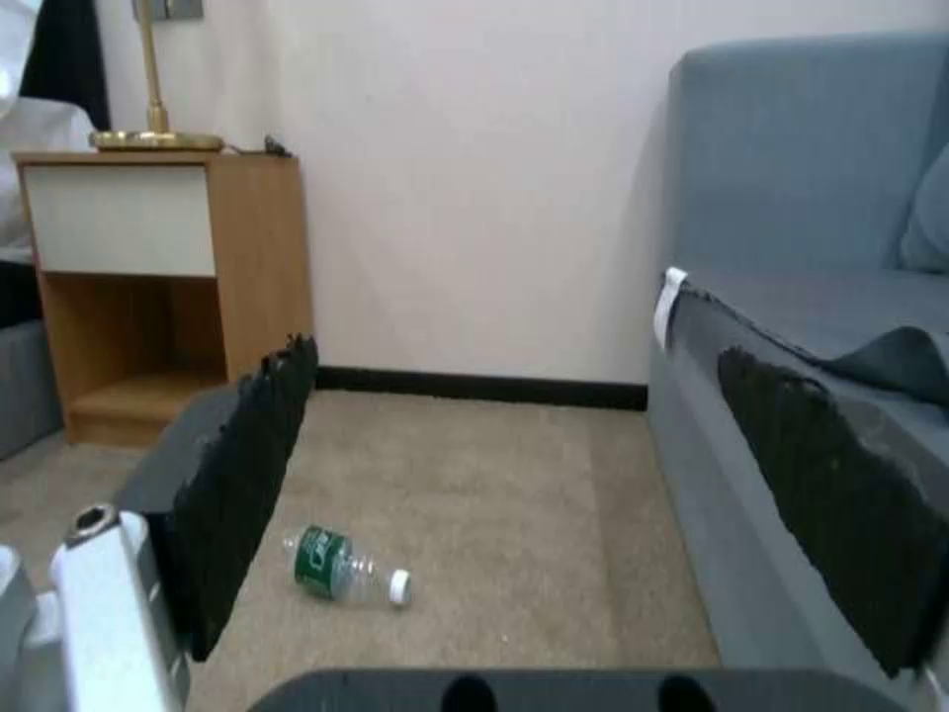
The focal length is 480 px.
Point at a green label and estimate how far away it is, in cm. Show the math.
Position in the image: (321, 545)
Opposite edges: (297, 556), (333, 565)
Apparent size = √((333 − 297)² + (565 − 556)²) = 37 px
Real size ≈ 5.1 cm
Distance = focal length × real size ÷ apparent size = 480 × 5.1 ÷ 37 = 66.2 cm
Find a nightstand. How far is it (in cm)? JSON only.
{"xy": [173, 263], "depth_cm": 89.3}
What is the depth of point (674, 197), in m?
0.919
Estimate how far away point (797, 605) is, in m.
0.344
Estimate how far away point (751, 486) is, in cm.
42.7
